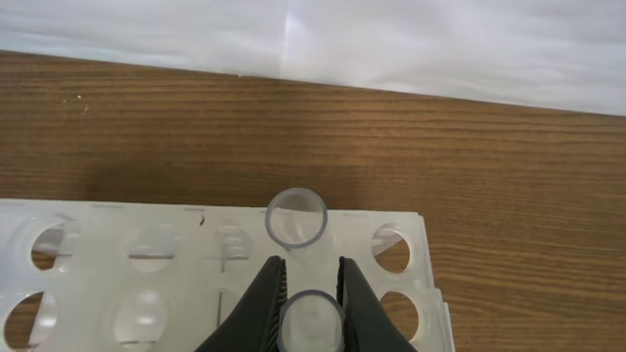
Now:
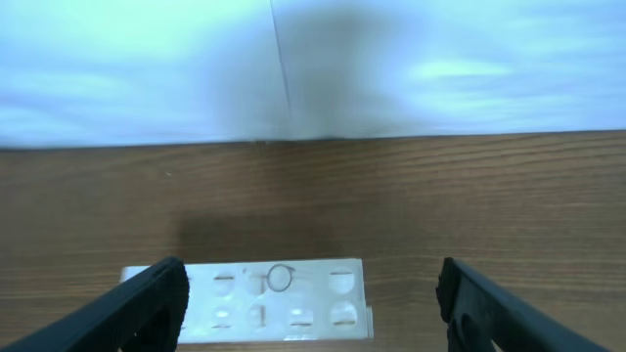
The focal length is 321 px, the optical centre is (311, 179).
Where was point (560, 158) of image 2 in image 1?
[603, 142]
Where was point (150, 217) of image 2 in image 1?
[35, 156]
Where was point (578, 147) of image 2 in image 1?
[620, 132]
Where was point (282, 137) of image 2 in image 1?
[262, 71]
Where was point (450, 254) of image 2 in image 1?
[489, 246]
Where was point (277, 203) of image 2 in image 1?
[248, 156]
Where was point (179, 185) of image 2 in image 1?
[96, 115]
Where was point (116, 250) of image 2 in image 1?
out of view
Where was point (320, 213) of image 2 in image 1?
[311, 175]
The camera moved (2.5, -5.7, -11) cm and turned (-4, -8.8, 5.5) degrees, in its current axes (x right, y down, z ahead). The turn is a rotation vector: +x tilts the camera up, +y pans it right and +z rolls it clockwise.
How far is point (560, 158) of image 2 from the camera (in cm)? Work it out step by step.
Match in image 1: (603, 142)
Lens distortion: small
With the camera's turn undone = (603, 142) rotated by (4, 8.8, -5.5) degrees = (707, 74)
Parallax in x = 707 - 560 = 147 px
Pixels from centre = 707 - 311 = 396 px
Depth = (focal length · move right - pixels from centre · move ahead) / parallax = (321 · 2.5 - 396 · (-11)) / 147 = (802.5 - (-4356)) / 147 = 5158.5 / 147 = 35.1 cm
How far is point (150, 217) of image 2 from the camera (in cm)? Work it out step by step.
Match in image 1: (35, 156)
Lens distortion: small
With the camera's turn undone = (35, 156) rotated by (4, 8.8, -5.5) degrees = (108, 159)
Parallax in y = 159 - 217 = -58 px
Pixels from centre = 159 - 179 = -20 px
Depth = (focal length · move down - pixels from centre · move ahead) / parallax = (321 · (-5.7) - (-20) · (-11)) / (-58) = (-1829.7 - 220) / (-58) = -2049.7 / (-58) = 35.3 cm
